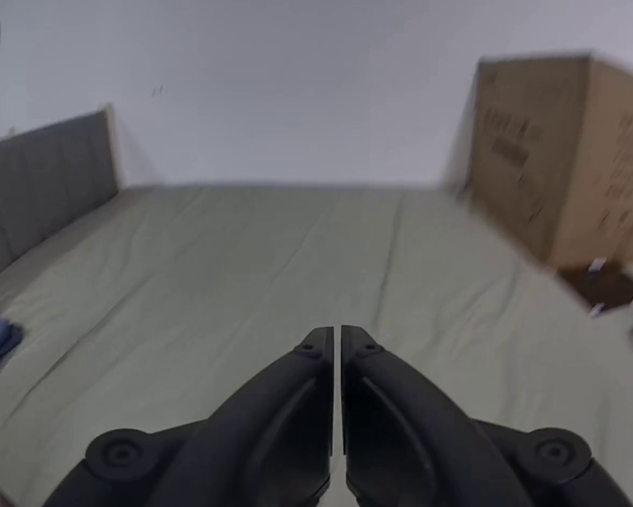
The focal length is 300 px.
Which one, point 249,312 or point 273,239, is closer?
point 249,312

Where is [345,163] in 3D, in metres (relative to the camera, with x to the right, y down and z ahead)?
(0.108, -0.333, 1.093)

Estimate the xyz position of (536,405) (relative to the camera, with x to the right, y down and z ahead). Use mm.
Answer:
(315, 241, 340)

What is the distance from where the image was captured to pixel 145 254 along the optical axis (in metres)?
0.734

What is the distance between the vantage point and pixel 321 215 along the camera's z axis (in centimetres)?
98.1

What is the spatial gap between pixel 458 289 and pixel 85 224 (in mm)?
1182

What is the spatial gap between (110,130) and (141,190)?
308mm

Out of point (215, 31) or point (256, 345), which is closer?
point (256, 345)

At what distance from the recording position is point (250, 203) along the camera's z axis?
1.074 m

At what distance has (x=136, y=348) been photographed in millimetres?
457

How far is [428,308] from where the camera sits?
1.854ft

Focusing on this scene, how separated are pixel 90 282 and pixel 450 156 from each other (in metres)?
1.230

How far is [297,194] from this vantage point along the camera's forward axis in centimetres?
115.8

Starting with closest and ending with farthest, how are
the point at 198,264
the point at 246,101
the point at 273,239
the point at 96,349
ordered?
the point at 96,349
the point at 198,264
the point at 273,239
the point at 246,101

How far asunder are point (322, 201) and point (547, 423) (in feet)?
3.094

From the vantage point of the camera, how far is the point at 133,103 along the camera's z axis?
1006 mm

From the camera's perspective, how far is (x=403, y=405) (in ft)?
0.216

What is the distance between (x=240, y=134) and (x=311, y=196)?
36.4 cm

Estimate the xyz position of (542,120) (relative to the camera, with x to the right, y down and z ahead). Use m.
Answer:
(0.523, -0.289, 0.524)

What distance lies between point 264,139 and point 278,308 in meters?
0.728

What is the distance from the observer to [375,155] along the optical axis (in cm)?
107.0

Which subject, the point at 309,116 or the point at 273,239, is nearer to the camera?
the point at 273,239

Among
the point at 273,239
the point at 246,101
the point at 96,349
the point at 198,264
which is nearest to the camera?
the point at 96,349
